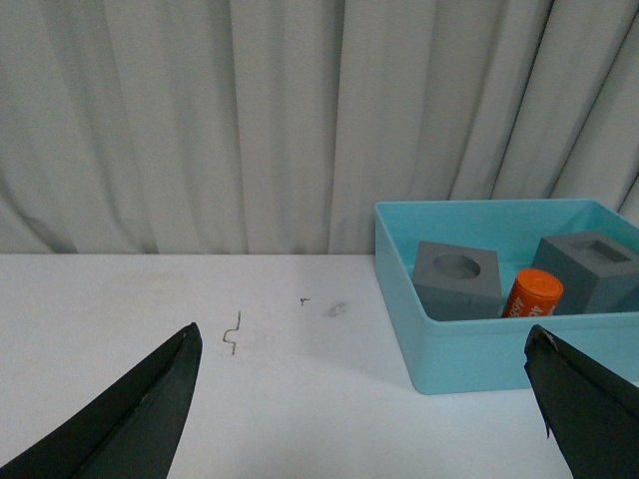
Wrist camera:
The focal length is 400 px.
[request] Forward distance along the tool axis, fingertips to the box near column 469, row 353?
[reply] 18.3 centimetres.
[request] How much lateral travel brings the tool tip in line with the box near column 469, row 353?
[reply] Right by 12.7 centimetres.
